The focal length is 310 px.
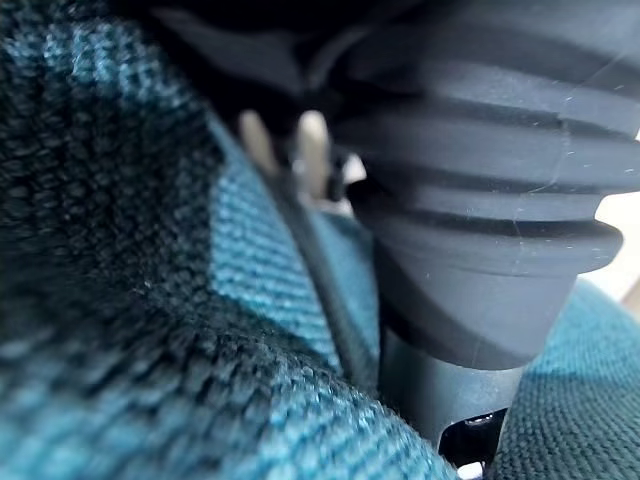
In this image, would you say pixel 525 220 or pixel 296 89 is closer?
pixel 525 220

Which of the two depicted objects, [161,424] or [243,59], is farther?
[243,59]

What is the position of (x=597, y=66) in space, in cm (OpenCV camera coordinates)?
(5.4, -3.8, 6.2)

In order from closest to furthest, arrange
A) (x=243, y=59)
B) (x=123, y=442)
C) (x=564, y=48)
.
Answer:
(x=123, y=442)
(x=564, y=48)
(x=243, y=59)

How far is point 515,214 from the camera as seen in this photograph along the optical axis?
0.06m

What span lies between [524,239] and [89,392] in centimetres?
7.0

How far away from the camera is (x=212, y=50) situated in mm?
84

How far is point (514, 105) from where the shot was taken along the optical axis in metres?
0.06

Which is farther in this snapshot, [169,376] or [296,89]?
[296,89]

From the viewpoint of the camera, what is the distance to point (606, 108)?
0.06 metres

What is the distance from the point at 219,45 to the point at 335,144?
41 mm

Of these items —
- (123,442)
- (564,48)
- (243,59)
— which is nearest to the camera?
(123,442)

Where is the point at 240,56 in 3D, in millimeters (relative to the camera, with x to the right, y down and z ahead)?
(-23, -55, 85)

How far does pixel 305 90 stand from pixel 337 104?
1.4 cm

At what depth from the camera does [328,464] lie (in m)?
0.04

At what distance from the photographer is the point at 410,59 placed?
0.06 meters

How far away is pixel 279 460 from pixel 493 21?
0.08 m

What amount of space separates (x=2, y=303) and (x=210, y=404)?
0.03 m

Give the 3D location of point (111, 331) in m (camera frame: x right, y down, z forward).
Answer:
(-0.025, 0.009, 0.037)

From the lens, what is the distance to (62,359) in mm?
32

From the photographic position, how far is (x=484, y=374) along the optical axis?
0.07 m

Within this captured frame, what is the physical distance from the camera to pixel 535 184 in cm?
6.1
